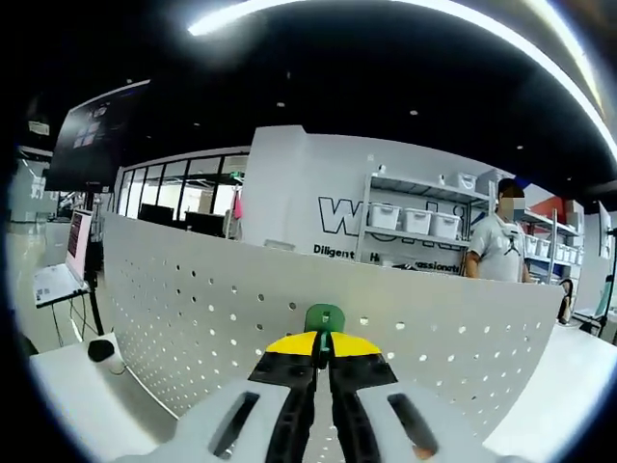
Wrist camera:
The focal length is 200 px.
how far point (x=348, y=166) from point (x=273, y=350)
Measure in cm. approximately 273.7 centimetres
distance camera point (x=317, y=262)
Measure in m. approximately 0.135 metres
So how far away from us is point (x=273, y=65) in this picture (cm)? approximately 153.7 centimetres
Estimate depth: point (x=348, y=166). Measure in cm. approximately 260.0 centimetres
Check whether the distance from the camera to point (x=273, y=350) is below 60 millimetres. no
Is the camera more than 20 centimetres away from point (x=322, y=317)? no
